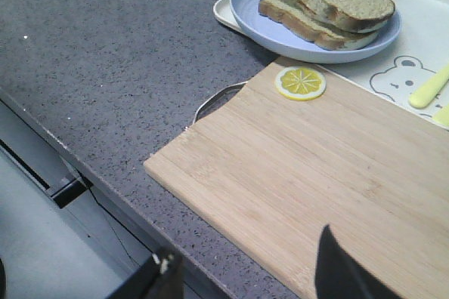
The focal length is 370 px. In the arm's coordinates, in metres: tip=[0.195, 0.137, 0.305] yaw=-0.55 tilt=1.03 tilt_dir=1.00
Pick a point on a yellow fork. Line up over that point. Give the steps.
Yellow fork: at (442, 76)
Going straight down, the gripper lands: below the image
Offset right in the image ≈ 0.244 m
Offset up in the image ≈ 0.320 m
Image right, in the arm's axes = (cos(yaw), sin(yaw)) = (cos(-0.55), sin(-0.55)) = (0.853, -0.523)
Image up, in the arm's axes = (-sin(yaw), cos(yaw)) = (0.523, 0.853)
Move = offset right · image right + offset up · image up = 0.244 · (0.853, -0.523) + 0.320 · (0.523, 0.853) = (0.375, 0.145) m
Goal = tip + move = (0.195, 0.137) + (0.375, 0.145) = (0.570, 0.282) m
Distance to move = √(0.375² + 0.145²) = 0.402 m
Lined up before moving (within 0.02 m)? 0.402 ≥ 0.02, so no
